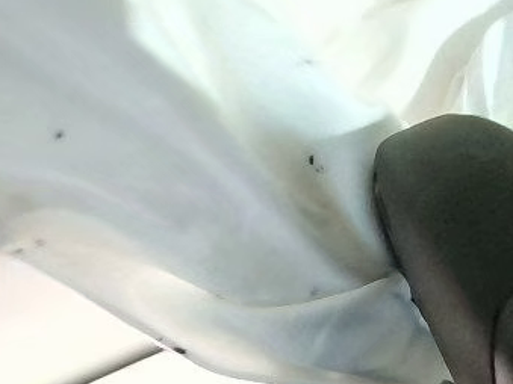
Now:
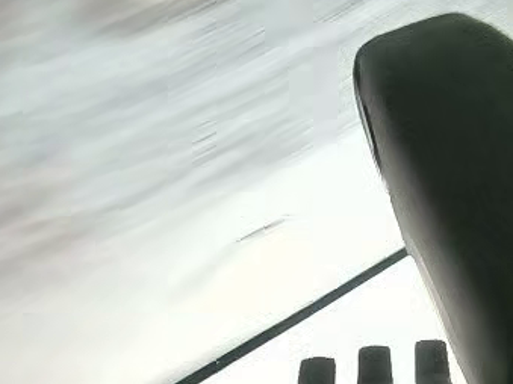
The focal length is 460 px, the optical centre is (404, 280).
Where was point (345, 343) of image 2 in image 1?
hidden
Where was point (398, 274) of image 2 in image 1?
out of view
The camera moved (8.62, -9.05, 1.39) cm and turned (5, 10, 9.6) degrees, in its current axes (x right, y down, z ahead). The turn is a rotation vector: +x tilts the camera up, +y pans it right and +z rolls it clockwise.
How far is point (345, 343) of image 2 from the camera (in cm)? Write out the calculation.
Same point in image 1: hidden, so can't triangulate
Depth ≈ 135.9 cm
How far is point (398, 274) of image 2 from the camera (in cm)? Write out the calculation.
Same point in image 1: out of view, so can't triangulate
Depth ≈ 142.0 cm
